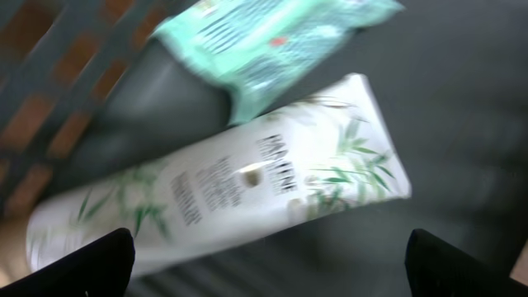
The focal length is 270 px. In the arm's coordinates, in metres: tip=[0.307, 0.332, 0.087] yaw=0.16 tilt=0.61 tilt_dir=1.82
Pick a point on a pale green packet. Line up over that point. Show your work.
Pale green packet: at (252, 44)
Spot straight below the gripper: (268, 227)
Offset right in the picture: about -0.009 m
Offset up in the picture: about 0.101 m
Picture right, in the arm's axes = (cos(yaw), sin(yaw)) = (cos(0.16), sin(0.16)) = (0.987, 0.159)
Picture up, in the arm's axes = (-sin(yaw), cos(yaw)) = (-0.159, 0.987)
Move = offset right * picture right + offset up * picture up = -0.009 * (0.987, 0.159) + 0.101 * (-0.159, 0.987) = (-0.025, 0.098) m
Target = tip + move = (0.307, 0.332) + (-0.025, 0.098) = (0.282, 0.430) m
Distance to move = sqrt((-0.025)^2 + 0.098^2) = 0.101 m
Already lined up (within 0.02 m)? 0.101 >= 0.02, so no
